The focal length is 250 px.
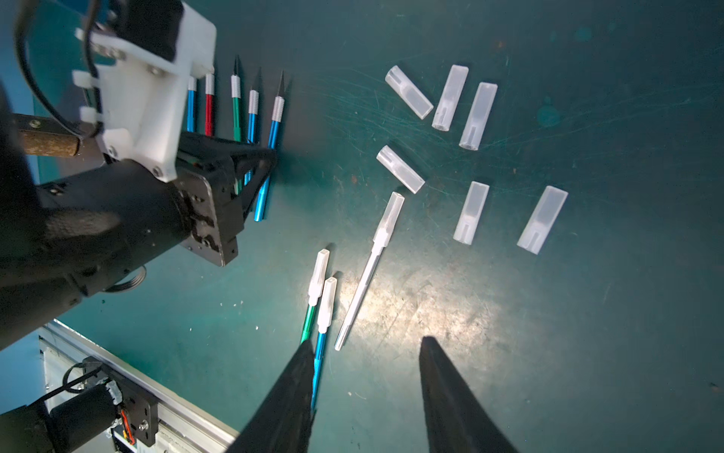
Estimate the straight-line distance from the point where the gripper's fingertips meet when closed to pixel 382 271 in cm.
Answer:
12.0

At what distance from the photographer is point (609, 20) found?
0.479ft

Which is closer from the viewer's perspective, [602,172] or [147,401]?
[602,172]

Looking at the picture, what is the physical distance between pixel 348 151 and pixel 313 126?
0.140ft

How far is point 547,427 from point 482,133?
19.2 cm

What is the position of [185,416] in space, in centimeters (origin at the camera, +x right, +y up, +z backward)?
(-23.9, -25.6, -34.2)

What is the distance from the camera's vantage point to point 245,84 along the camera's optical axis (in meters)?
0.26

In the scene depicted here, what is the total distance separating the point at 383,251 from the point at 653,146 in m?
0.17

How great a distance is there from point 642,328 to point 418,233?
141 millimetres

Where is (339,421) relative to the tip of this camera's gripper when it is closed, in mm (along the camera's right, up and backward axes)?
(-22, -135, -147)

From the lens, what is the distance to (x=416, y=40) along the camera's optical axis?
18.9cm

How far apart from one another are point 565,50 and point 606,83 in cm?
3.0

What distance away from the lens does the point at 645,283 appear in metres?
0.15

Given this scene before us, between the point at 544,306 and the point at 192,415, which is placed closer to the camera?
the point at 544,306

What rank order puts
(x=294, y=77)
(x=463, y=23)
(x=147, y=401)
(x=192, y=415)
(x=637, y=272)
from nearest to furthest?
(x=637, y=272) < (x=463, y=23) < (x=294, y=77) < (x=192, y=415) < (x=147, y=401)

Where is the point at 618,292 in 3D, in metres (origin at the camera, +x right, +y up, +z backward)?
(0.155, -0.045, -0.154)

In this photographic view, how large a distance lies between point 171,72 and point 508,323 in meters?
0.25

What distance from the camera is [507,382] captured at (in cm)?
18.2

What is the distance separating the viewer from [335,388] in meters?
0.24

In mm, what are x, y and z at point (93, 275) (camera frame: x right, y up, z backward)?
(-135, -29, -128)

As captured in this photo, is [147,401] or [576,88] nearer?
[576,88]

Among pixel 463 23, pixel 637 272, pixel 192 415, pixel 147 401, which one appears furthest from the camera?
pixel 147 401

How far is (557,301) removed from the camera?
0.17m

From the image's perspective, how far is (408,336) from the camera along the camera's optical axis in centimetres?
20.9

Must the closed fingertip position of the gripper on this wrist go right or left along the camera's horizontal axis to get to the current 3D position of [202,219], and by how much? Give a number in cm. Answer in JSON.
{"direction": "left", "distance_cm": 10.3}

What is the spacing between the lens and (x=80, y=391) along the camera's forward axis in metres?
0.39

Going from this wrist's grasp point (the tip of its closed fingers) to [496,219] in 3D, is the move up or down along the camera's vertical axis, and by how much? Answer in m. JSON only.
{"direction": "up", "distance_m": 0.046}
